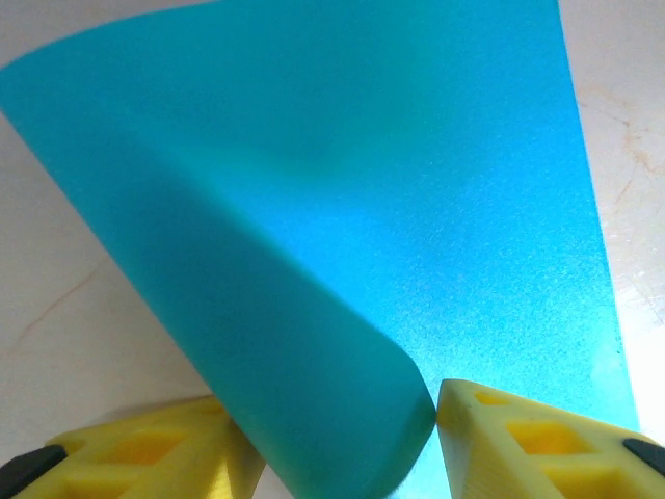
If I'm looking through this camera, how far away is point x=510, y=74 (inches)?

3.0 in or so.

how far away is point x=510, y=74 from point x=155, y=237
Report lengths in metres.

I'd say 0.069 m.

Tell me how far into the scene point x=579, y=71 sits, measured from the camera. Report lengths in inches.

The depth is 3.2 in.

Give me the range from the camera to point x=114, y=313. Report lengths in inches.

That's 2.9 in.

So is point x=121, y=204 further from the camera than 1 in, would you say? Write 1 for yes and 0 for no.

1

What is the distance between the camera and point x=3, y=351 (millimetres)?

Point x=3, y=351 sits about 72 mm away.

